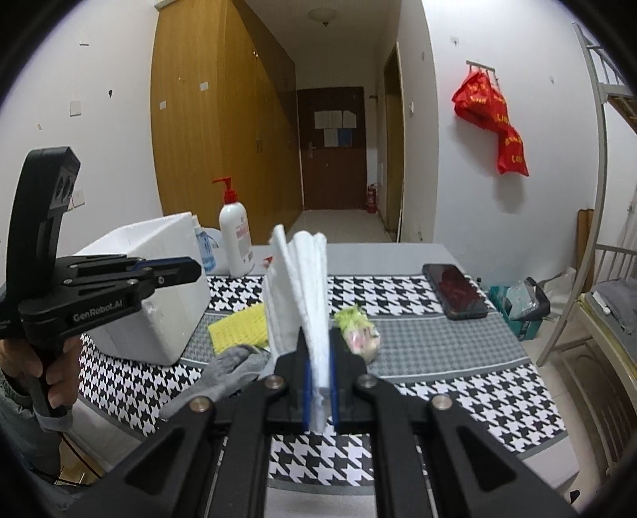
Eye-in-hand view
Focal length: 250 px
- camera proximity the grey glove at x=223, y=373 vs the black phone at x=454, y=293: the grey glove
- estimated depth of the folded white foam sheet at x=301, y=287: 12.8 cm
- the pump bottle at x=235, y=239 range from camera: 44.4 cm
- the point at x=332, y=231 depth from viewpoint: 300.4 cm
- farthest of the open white foam box at x=159, y=295 and the point at x=484, y=168: the point at x=484, y=168
- the point at x=370, y=252 or the point at x=317, y=423 farther away: the point at x=370, y=252
- viewer distance to the point at x=487, y=178: 108.3 cm
